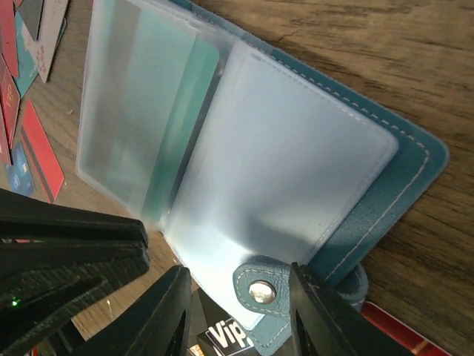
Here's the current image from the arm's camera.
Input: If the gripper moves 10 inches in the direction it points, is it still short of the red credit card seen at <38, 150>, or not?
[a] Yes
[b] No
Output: b
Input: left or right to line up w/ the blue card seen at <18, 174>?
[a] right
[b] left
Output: b
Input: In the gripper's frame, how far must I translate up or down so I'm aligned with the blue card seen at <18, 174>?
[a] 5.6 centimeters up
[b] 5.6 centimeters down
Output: b
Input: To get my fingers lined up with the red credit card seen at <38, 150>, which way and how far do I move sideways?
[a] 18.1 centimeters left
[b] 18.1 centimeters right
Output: a
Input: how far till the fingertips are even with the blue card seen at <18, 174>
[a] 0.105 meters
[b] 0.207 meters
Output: b
